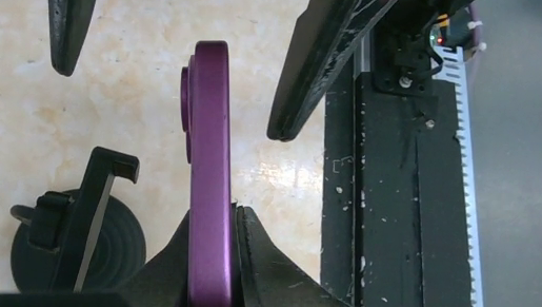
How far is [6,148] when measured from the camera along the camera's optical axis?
1.281ft

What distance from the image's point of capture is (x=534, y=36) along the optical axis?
605mm

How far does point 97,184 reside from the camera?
0.20 meters

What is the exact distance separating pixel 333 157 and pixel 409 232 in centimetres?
10.8

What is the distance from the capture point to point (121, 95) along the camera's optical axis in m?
0.44

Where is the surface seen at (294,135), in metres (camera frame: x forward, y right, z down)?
(0.146, 0.007, -0.006)

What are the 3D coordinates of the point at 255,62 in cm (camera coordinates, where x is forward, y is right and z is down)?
(49.0, -1.8, -9.7)

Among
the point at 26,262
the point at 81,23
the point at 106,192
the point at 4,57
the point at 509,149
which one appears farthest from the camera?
the point at 509,149

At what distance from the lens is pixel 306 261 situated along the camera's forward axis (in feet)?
1.44

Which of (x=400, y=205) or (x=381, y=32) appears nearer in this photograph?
(x=400, y=205)

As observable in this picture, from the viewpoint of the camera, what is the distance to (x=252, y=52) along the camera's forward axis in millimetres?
493

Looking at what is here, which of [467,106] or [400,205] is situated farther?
[467,106]

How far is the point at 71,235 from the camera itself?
0.627ft

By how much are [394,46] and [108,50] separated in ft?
1.02

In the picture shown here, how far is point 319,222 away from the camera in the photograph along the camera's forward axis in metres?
0.46

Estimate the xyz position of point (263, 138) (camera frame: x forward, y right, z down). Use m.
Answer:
(0.466, -0.009, -0.015)

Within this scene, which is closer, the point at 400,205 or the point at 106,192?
the point at 106,192

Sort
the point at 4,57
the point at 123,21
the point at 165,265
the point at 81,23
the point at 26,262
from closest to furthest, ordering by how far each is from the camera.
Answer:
the point at 165,265 < the point at 81,23 < the point at 26,262 < the point at 4,57 < the point at 123,21

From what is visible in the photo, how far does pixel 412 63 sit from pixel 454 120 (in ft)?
0.26

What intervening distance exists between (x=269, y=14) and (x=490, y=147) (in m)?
0.29

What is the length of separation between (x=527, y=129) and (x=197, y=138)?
559 millimetres

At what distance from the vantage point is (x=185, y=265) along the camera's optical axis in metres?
0.09

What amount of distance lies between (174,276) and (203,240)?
0.01 meters
